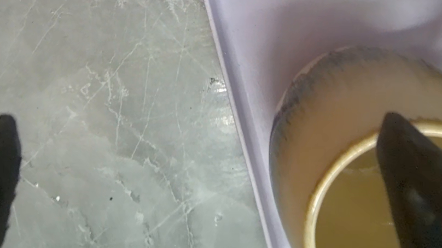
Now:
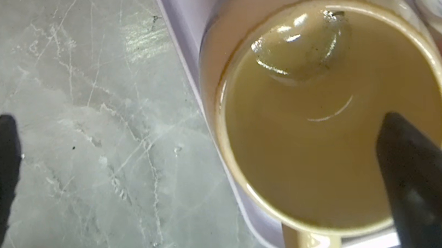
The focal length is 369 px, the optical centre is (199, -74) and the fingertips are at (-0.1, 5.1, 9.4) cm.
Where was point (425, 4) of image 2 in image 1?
out of view
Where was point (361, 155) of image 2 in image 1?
out of view
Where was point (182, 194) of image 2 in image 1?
out of view
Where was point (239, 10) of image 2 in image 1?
[331, 108]
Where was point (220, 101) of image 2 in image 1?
[312, 210]
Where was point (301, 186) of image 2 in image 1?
out of view
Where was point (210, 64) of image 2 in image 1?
[296, 161]
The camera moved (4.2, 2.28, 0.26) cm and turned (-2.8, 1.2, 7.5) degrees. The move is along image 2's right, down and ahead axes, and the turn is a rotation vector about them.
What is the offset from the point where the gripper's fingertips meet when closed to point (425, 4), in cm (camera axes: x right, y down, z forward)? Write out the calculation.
Same point in image 1: out of view, so can't triangulate
Depth: about 15.8 cm
Right of the camera: about 9.7 cm
Down from the camera: about 3.1 cm
Offset = (right, down, depth) - fingertips = (9.7, 3.1, 15.8) - (-0.1, 5.1, 9.4) = (9.8, -2.0, 6.4) cm
Would closing now pinch that exact spot? no
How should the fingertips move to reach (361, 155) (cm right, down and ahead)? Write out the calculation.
Same point in image 1: out of view, so can't triangulate
Depth: about 15.9 cm
Right of the camera: about 7.0 cm
Down from the camera: about 9.3 cm
Offset = (right, down, depth) - fingertips = (7.0, 9.3, 15.9) - (-0.1, 5.1, 9.4) = (7.1, 4.2, 6.5) cm
Would closing now pinch that exact spot? no
